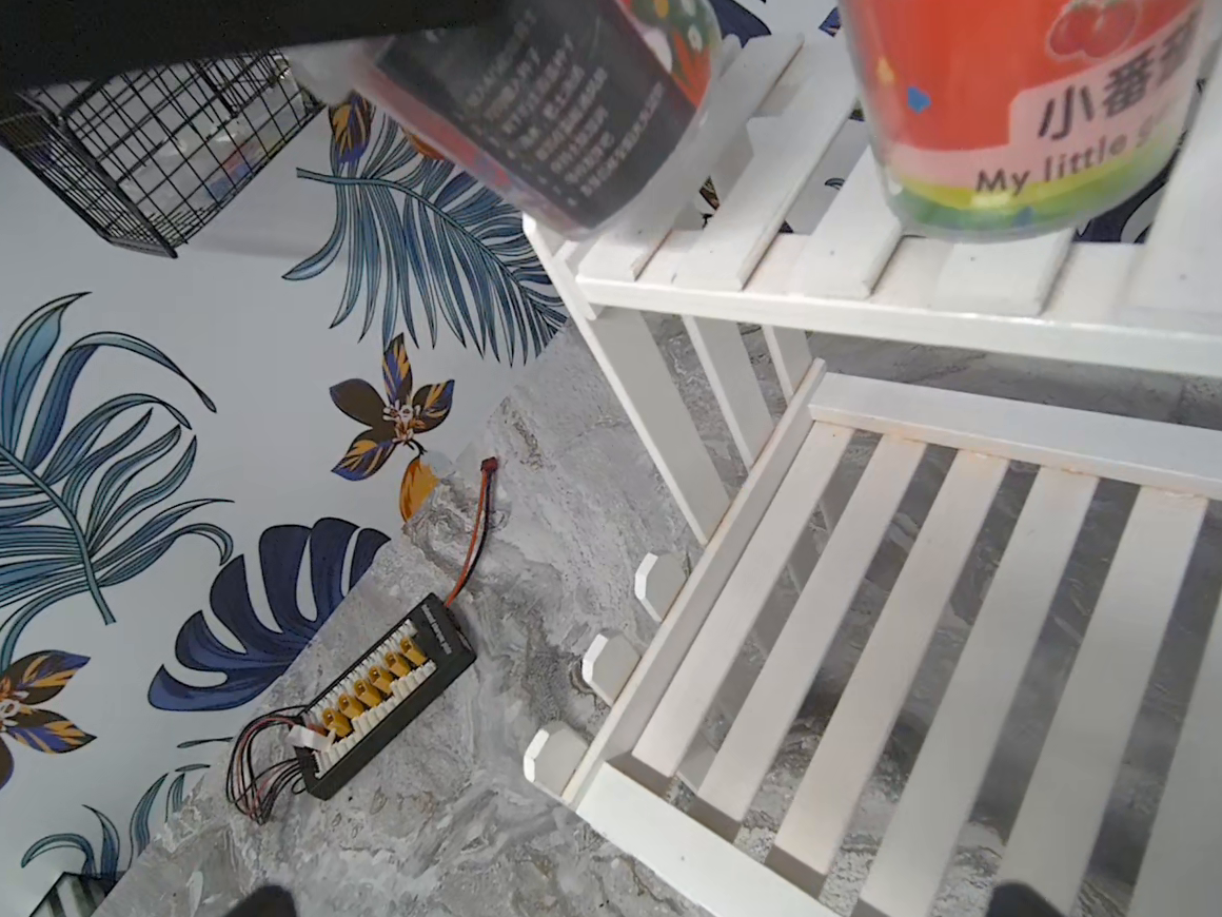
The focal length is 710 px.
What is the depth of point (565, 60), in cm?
12.7
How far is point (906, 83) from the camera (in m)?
0.122
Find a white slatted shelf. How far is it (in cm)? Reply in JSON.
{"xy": [1039, 675], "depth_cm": 24.5}
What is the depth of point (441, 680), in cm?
49.8
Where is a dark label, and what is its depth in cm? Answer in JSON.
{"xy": [544, 94], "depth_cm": 12.9}
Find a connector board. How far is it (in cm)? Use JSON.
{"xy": [380, 698], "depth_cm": 50.2}
